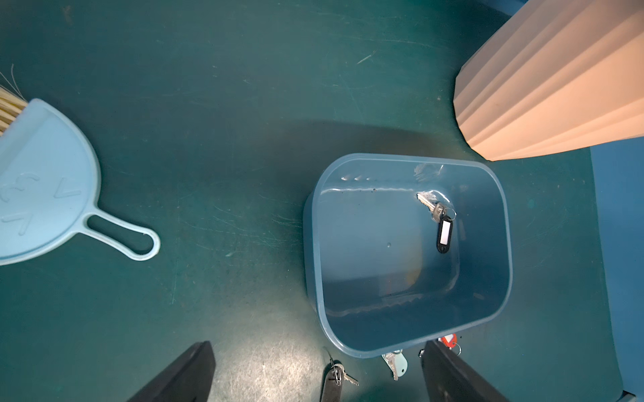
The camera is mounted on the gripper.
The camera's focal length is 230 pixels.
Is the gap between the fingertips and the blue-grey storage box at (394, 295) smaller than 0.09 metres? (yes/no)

No.

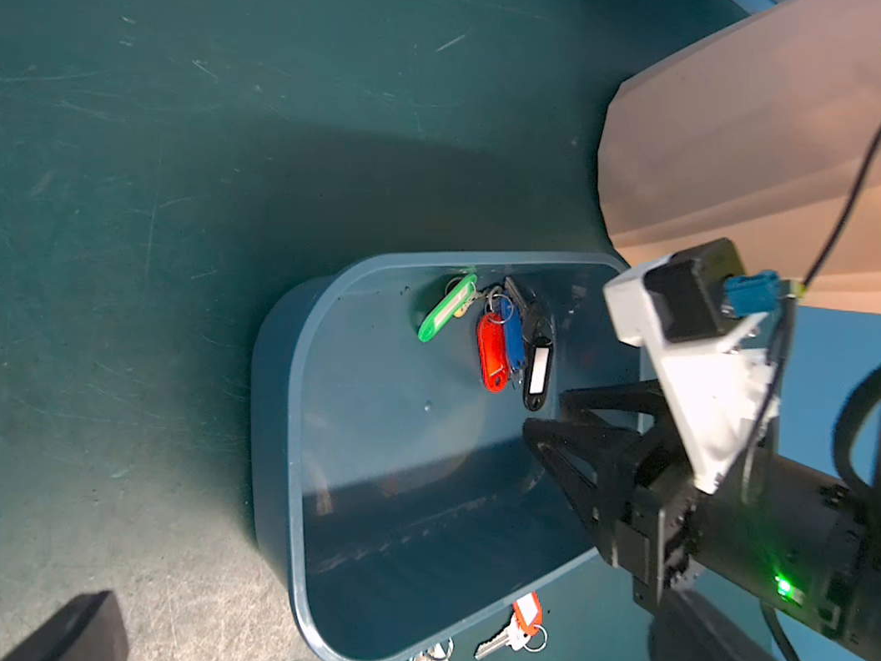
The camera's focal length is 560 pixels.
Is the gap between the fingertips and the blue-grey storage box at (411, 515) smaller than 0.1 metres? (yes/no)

No.

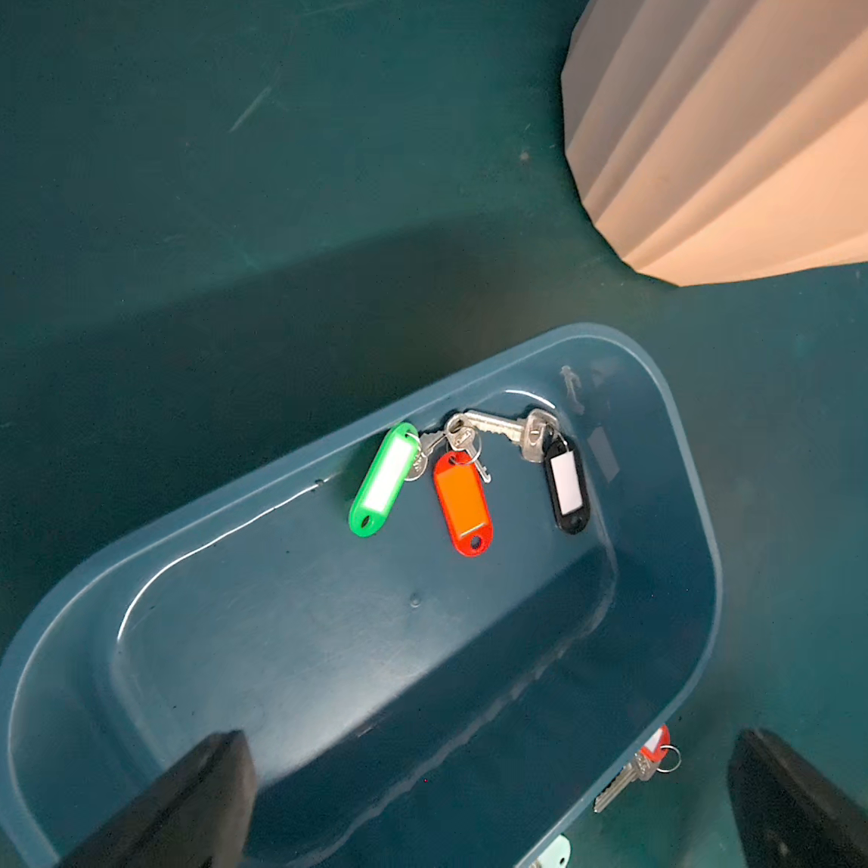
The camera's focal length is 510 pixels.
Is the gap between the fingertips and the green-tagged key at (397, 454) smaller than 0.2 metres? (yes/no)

Yes.

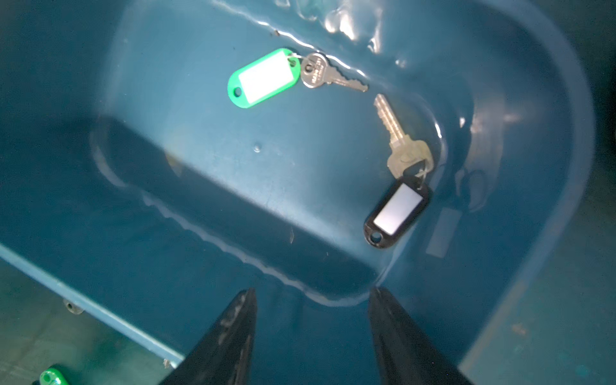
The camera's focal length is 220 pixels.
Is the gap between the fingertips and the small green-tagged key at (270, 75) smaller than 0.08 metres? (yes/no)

No.

